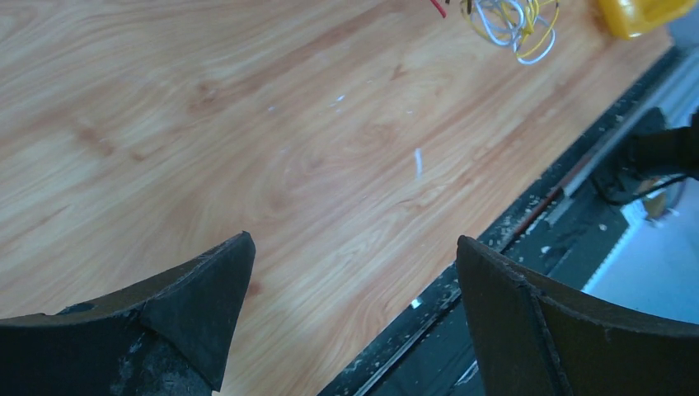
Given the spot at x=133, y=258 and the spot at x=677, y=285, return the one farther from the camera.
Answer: the spot at x=677, y=285
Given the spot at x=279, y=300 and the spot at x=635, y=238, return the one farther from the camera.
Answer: the spot at x=635, y=238
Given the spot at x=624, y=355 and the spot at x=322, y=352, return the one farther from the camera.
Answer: the spot at x=322, y=352
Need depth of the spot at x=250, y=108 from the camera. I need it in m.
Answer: 0.318 m
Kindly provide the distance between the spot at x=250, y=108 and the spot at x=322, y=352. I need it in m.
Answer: 0.232 m
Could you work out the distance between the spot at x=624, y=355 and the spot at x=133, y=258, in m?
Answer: 0.308 m
